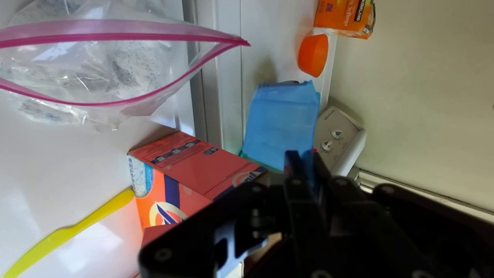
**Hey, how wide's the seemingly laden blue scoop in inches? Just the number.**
1.7

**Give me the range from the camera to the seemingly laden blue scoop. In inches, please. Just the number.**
7.0

